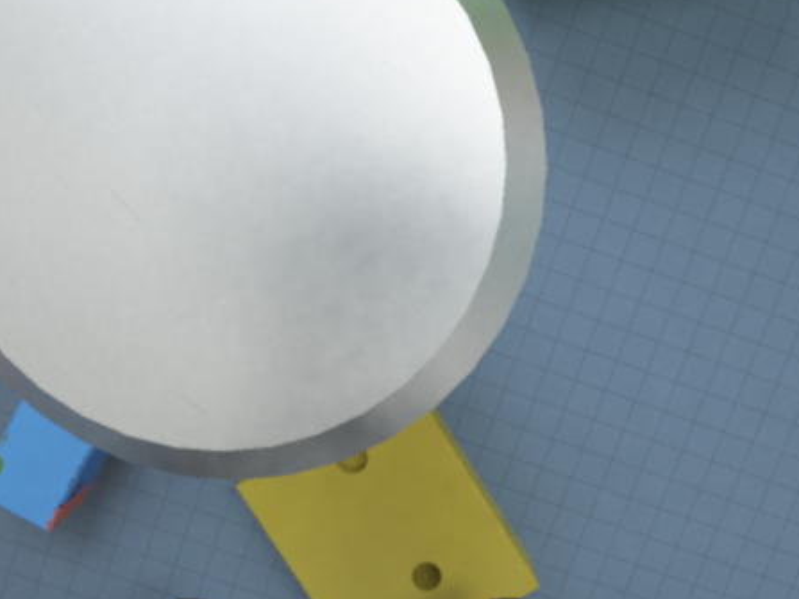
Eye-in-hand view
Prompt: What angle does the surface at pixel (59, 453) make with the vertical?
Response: 90°

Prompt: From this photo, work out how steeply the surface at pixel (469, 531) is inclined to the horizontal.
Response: 0°

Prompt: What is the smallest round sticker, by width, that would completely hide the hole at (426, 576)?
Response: 8 millimetres

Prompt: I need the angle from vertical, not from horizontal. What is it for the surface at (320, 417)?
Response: 90°

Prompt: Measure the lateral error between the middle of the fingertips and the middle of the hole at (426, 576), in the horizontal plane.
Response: 18 millimetres

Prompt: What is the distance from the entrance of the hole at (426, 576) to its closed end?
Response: 8 millimetres

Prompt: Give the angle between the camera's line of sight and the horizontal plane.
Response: 83°

